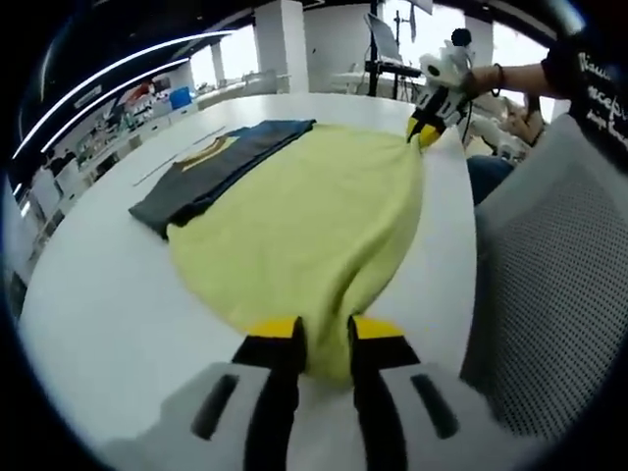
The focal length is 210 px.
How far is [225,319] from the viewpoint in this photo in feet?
0.41

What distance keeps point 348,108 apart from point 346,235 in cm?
46.3

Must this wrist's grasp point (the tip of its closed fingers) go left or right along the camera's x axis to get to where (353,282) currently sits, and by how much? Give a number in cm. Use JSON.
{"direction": "right", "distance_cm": 2.4}

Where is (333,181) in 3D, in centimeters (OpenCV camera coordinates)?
(1.2, -5.7, 23.3)

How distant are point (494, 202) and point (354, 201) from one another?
0.537ft

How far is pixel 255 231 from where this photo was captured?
0.18m

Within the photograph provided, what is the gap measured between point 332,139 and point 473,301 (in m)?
0.30

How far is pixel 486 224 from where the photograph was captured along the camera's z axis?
0.17 metres

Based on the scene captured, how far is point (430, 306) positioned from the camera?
12.5 centimetres

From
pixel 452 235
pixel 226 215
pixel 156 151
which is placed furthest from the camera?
pixel 156 151

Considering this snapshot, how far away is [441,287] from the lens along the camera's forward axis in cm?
13.4

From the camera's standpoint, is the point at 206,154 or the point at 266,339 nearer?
the point at 266,339

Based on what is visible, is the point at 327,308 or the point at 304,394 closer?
the point at 304,394

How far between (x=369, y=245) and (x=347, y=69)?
16.766 ft

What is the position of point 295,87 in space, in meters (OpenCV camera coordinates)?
(-0.574, -3.023, 3.617)

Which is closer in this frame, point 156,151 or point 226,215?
point 226,215

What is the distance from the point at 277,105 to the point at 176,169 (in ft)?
1.44

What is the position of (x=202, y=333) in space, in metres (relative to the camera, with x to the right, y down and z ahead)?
(-0.087, 0.074, 0.119)

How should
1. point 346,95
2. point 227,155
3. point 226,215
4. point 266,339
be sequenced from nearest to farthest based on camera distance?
point 266,339
point 226,215
point 227,155
point 346,95

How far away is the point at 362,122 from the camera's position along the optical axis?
393 mm

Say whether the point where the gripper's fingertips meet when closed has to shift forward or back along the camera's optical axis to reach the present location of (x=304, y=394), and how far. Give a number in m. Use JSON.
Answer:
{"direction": "back", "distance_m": 0.032}

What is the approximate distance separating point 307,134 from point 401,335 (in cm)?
34.6

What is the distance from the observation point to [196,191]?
0.23 metres

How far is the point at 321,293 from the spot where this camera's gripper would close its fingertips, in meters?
0.01

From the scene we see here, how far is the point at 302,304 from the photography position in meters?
0.13

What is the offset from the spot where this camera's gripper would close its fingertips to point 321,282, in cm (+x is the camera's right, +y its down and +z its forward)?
(0.1, -1.5, 1.6)

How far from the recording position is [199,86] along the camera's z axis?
12.742 feet
